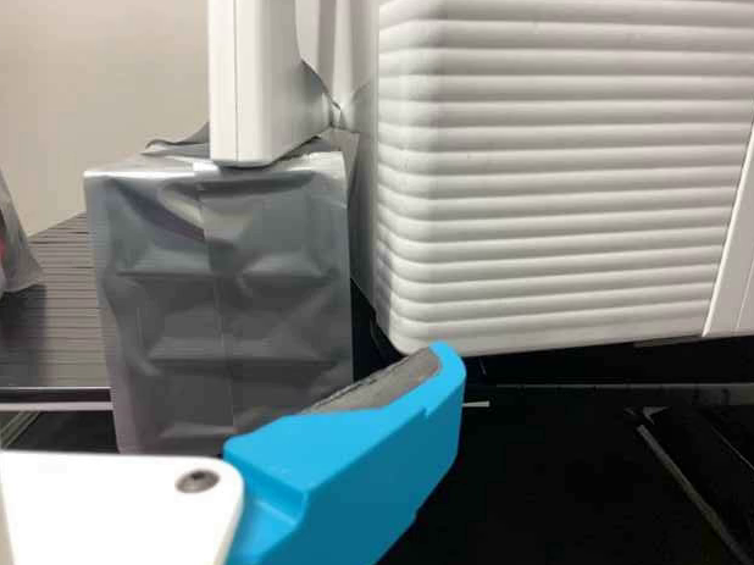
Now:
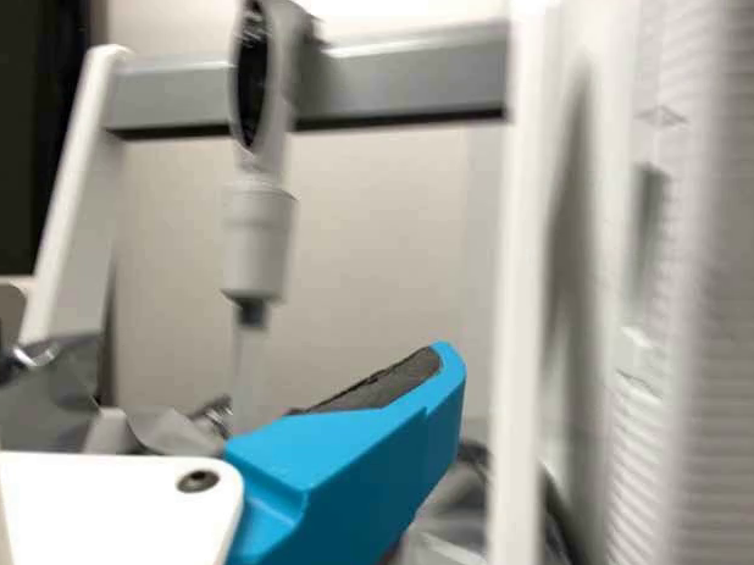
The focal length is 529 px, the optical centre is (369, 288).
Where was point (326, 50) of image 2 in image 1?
out of view
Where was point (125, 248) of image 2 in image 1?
out of view
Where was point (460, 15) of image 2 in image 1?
out of view
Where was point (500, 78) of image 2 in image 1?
out of view
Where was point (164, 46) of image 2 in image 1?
out of view
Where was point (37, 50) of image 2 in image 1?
out of view
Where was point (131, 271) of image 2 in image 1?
out of view
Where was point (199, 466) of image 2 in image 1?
on the gripper
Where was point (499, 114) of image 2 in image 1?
out of view
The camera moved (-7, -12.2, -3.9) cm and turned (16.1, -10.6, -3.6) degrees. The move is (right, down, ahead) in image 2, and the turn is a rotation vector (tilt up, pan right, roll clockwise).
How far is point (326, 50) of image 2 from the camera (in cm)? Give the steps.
Same point in image 1: out of view, so can't triangulate
Estimated depth ≈ 30.3 cm
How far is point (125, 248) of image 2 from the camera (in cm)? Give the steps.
Same point in image 1: out of view, so can't triangulate
Estimated depth ≈ 107.8 cm
